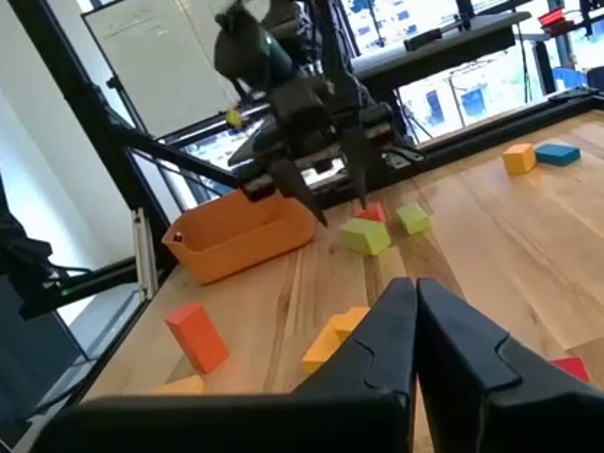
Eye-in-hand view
Distance of the spot at pixel x=57, y=136 from the lens? No need to be exact. Around 3.22 m.
Work out how far the spot at pixel x=36, y=210 is from the camera's viewpoint. No need to be exact. Roughly 3.10 m from the viewpoint.
Checking: how far is the spot at pixel x=530, y=60 from my camera right now? No need to be exact. I'd say 2.58 m.
the depth at the spot at pixel x=97, y=282? No need to be exact. Approximately 0.85 m.
Of the two, the spot at pixel x=248, y=60 and the spot at pixel x=513, y=158, which one is farther back? It's the spot at pixel x=513, y=158.
Please tell me the depth of the spot at pixel x=394, y=298 as seen from the camera. No need to be exact. The camera is 0.09 m from the spot at pixel x=394, y=298.
I'm wondering how far the spot at pixel x=530, y=60 is from the spot at pixel x=513, y=158. No need to be exact. It comes to 2.43 m.
distance the spot at pixel x=36, y=210 and the spot at pixel x=97, y=282
No need to be exact. My estimate is 2.57 m.
